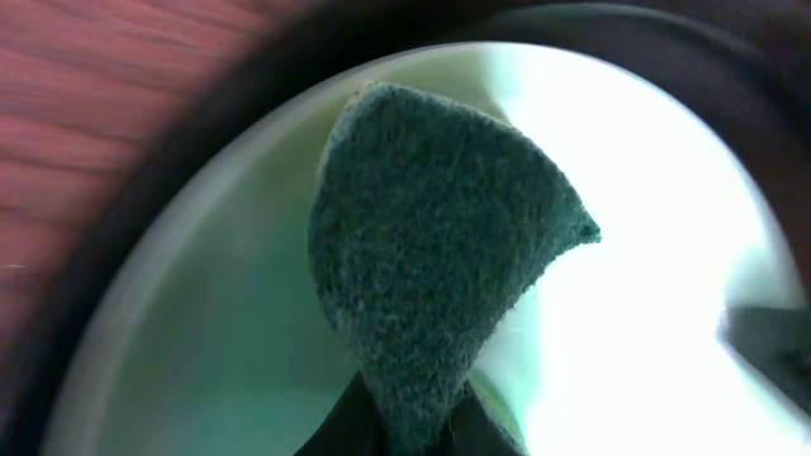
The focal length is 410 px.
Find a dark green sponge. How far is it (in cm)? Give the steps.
Position in the image: (449, 214)
Edges: (341, 336), (508, 126)
Apparent span = sqrt((508 - 341)**2 + (336 - 126)**2) = 268 px
True span ~ 4.9 cm
Depth = focal length * true span / apparent span = 410 * 4.9 / 268 = 7.5 cm
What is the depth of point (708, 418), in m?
0.13
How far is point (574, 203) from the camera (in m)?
0.08
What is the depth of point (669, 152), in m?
0.13
